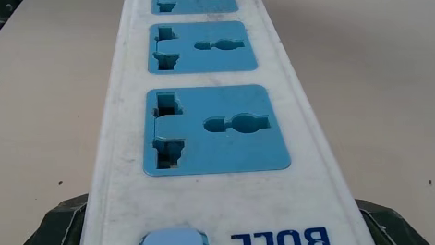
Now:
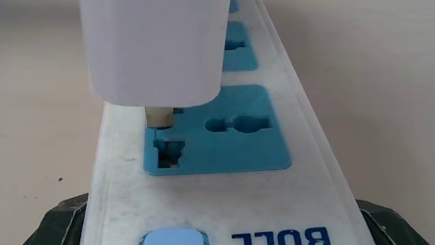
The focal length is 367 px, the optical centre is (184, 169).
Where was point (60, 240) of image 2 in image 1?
on the gripper
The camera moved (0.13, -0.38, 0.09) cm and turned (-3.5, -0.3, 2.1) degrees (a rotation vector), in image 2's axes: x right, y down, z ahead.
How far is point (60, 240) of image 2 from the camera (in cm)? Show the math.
Match in image 1: it moves with the camera, so can't triangulate
Estimated depth ≈ 7.1 cm
